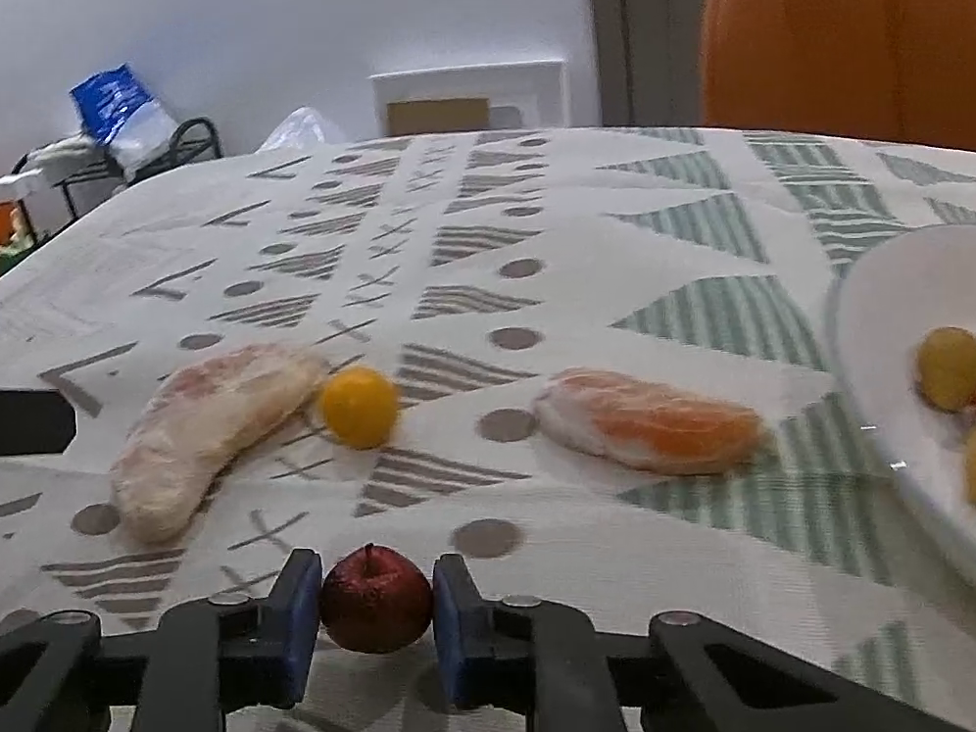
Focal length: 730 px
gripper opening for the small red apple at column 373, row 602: 19 millimetres
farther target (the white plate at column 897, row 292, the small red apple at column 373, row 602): The white plate
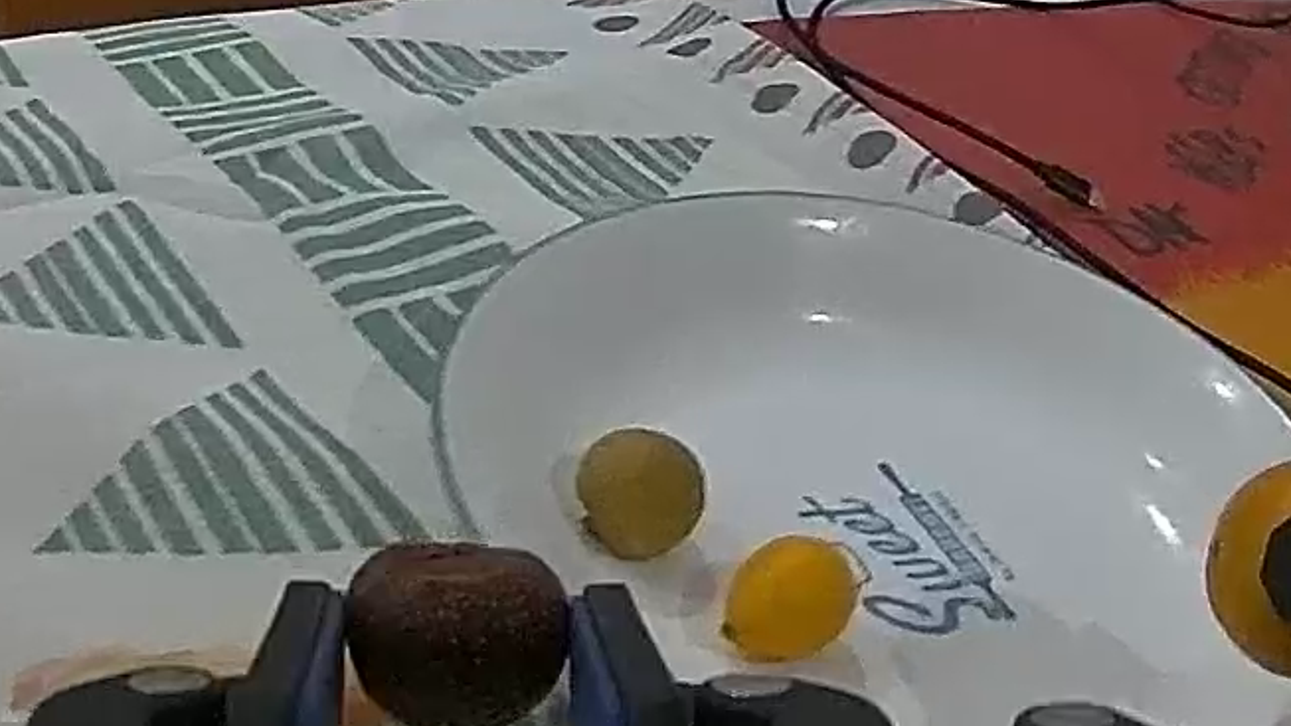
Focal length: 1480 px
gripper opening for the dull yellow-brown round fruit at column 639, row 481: 26 millimetres
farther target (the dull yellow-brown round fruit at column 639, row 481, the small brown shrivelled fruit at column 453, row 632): The dull yellow-brown round fruit
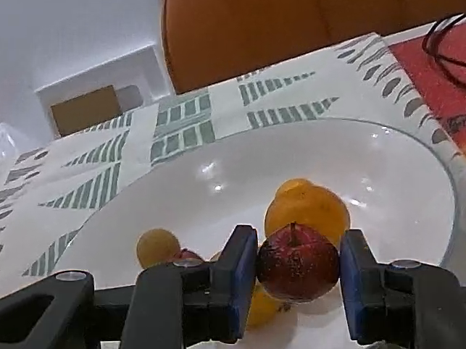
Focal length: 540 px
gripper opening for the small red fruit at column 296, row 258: 19 millimetres
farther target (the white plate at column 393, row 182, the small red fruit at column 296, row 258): The white plate
